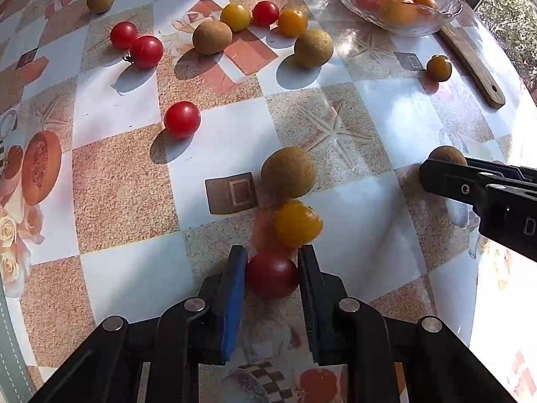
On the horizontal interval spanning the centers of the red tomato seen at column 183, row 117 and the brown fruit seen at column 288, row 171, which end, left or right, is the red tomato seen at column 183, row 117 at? Left
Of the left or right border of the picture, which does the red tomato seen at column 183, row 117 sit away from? Right
